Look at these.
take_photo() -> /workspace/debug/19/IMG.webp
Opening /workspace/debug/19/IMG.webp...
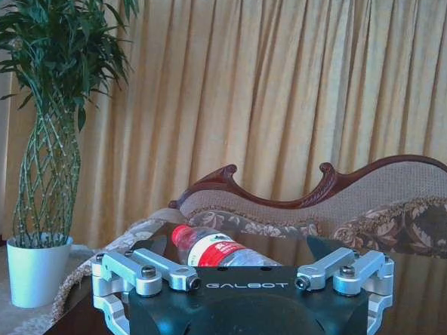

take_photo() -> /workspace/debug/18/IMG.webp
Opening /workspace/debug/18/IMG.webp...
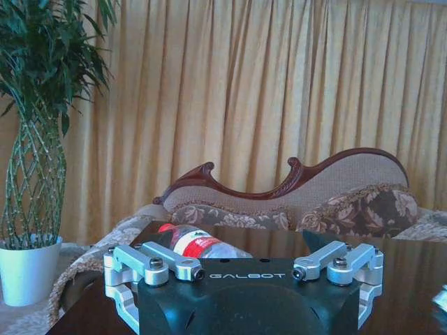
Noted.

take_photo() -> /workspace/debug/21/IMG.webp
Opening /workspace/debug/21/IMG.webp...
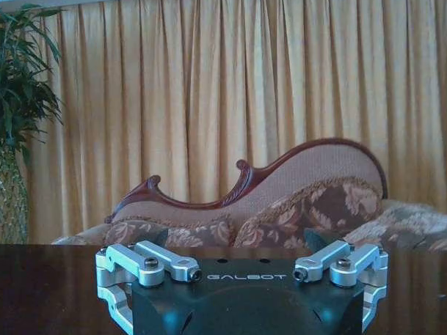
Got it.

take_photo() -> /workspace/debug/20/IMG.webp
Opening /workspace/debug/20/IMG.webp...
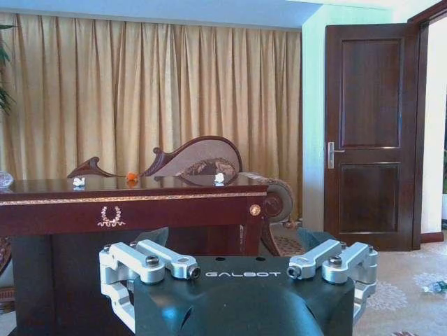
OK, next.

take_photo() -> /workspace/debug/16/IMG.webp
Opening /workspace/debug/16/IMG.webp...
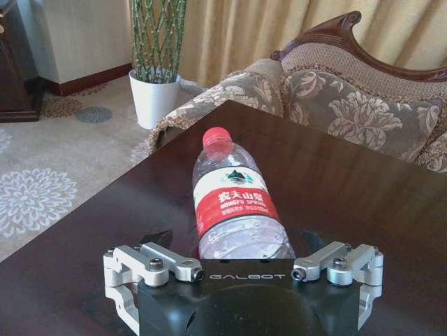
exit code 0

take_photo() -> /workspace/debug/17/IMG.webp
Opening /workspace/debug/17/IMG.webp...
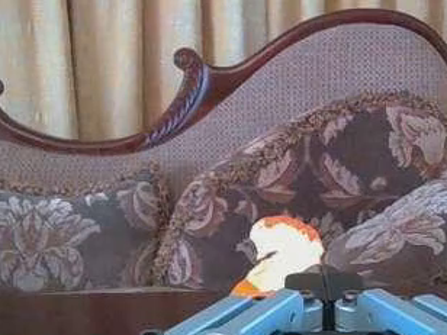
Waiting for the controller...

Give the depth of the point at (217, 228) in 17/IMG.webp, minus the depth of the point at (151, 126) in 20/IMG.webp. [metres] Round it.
-1.7 metres
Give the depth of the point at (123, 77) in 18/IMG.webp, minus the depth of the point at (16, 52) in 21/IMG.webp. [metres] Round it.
0.4 metres
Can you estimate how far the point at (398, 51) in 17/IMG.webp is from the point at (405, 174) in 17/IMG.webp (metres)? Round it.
About 0.4 metres
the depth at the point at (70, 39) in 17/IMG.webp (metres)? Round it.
About 2.1 metres
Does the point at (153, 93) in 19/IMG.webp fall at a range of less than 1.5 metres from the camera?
Nope
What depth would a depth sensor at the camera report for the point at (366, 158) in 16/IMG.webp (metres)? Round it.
About 0.4 metres
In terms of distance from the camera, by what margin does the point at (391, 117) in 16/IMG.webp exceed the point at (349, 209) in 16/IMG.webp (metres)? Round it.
About 0.9 metres
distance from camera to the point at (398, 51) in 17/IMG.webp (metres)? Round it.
About 1.5 metres
